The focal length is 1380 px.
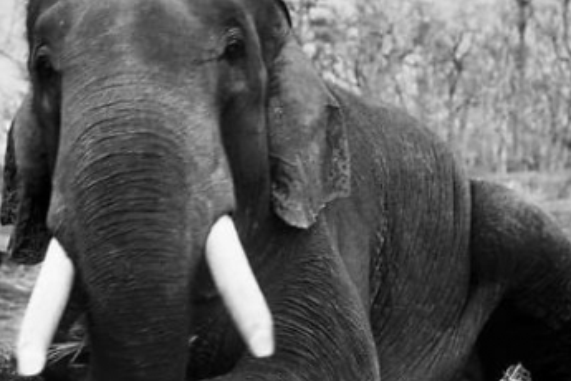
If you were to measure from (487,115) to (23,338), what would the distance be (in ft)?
209

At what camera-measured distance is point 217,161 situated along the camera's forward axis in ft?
14.3

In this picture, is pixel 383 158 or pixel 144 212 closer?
pixel 144 212

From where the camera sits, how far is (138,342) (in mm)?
4063

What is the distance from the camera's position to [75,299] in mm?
4623

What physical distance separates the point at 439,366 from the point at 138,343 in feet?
7.46

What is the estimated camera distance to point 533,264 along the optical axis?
6.27m

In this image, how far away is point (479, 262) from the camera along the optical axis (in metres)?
6.29

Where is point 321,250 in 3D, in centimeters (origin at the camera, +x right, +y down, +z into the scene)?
(13, 21, 489)

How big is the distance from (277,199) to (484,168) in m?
65.1

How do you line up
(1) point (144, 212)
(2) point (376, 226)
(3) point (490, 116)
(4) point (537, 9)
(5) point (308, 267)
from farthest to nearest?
(3) point (490, 116)
(4) point (537, 9)
(2) point (376, 226)
(5) point (308, 267)
(1) point (144, 212)

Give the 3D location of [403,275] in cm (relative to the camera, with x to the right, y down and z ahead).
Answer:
(51, 37, 593)

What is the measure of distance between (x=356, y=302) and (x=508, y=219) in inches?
62.7

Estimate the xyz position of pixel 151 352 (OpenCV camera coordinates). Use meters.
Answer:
(-0.40, 0.48, 4.09)

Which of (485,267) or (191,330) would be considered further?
(485,267)

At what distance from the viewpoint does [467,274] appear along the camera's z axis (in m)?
6.31

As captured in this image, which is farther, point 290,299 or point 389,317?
point 389,317

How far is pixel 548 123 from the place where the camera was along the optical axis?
6446 cm

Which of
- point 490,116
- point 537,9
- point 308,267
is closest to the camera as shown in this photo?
point 308,267

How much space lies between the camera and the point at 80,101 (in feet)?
14.0

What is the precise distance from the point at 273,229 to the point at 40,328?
112 centimetres

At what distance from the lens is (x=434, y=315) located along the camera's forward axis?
608 centimetres

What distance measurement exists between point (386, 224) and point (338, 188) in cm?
80
